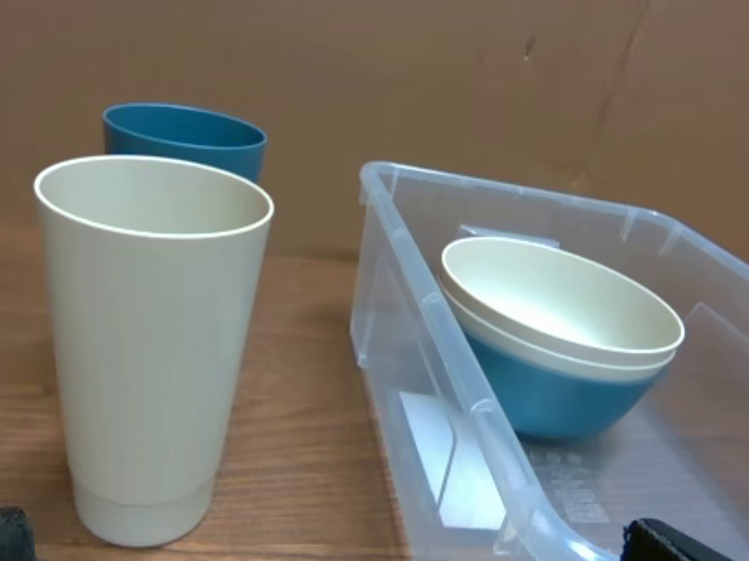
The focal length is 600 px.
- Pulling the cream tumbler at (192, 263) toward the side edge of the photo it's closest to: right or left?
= left
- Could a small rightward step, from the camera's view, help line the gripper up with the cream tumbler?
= no
